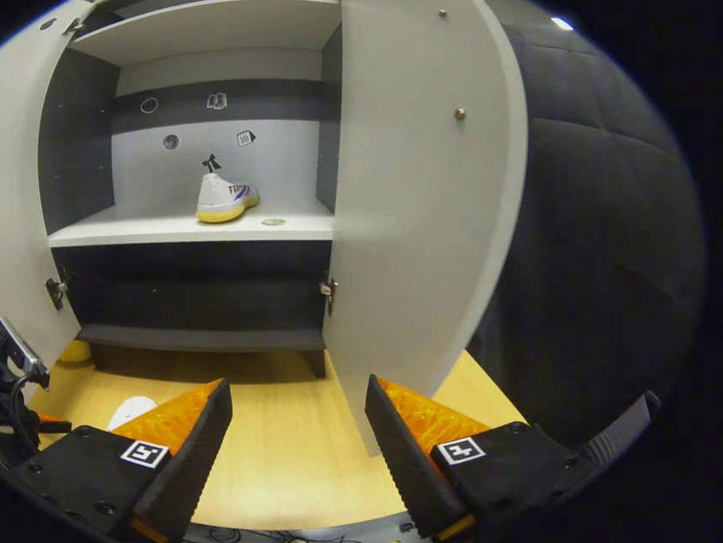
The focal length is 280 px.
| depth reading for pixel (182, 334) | 36 centimetres. |
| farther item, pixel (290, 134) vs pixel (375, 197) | Pixel (290, 134). |
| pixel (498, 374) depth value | 89 centimetres. |
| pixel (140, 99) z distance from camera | 33 centimetres. |
